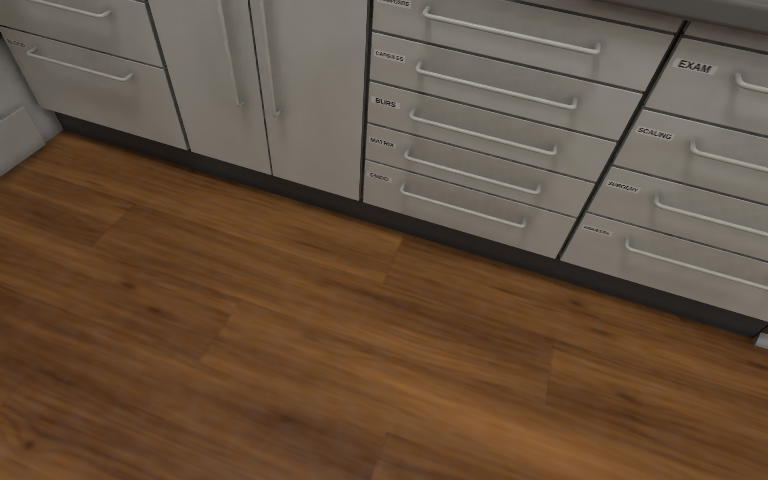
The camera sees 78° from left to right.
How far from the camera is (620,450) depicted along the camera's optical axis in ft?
3.493

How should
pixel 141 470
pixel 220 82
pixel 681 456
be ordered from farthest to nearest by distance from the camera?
pixel 220 82 > pixel 681 456 > pixel 141 470

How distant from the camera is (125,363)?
3.664 feet

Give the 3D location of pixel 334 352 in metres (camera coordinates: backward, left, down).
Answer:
(-1.174, 0.122, 0.278)

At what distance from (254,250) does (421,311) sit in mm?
509

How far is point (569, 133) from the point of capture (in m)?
1.004

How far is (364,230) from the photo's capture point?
4.769 feet

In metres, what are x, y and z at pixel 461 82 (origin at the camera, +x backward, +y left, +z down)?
(-0.963, -0.157, -0.319)

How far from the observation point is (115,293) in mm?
1242

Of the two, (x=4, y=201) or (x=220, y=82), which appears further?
(x=4, y=201)

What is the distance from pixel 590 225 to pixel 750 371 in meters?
0.583

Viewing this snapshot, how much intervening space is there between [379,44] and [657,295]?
986 millimetres

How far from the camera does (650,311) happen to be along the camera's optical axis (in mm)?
1327

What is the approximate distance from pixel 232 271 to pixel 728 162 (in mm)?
1171

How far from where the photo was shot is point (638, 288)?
1.301 metres

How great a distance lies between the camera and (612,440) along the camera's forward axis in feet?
3.538

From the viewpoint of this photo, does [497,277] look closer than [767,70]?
No

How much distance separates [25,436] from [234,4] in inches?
40.29

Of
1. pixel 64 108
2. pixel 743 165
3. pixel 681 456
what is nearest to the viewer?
pixel 743 165

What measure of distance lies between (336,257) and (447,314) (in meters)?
0.356

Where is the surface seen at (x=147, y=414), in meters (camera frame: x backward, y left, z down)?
(-1.043, 0.518, 0.382)

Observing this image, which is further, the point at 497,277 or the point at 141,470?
the point at 497,277

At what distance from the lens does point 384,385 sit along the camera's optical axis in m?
1.127
